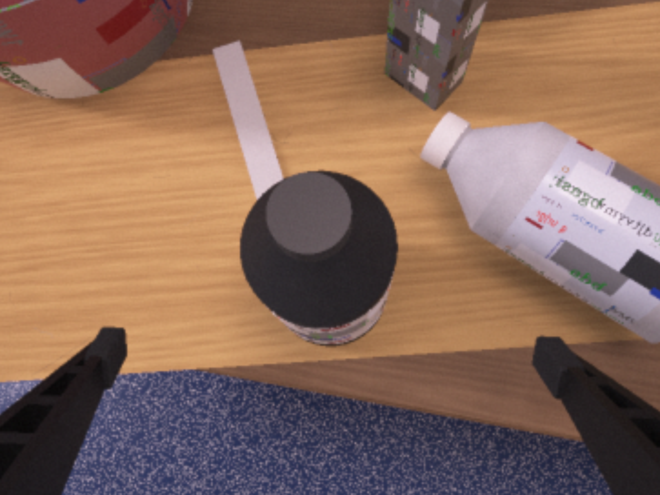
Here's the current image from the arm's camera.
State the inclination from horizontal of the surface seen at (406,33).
90 deg
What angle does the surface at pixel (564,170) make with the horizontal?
6 deg
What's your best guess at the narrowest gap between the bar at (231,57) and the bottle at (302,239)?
0.013 m
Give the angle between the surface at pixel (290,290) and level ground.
56 deg
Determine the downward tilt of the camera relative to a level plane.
76 deg
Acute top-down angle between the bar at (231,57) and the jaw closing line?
72 deg
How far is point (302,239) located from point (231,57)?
0.232 m
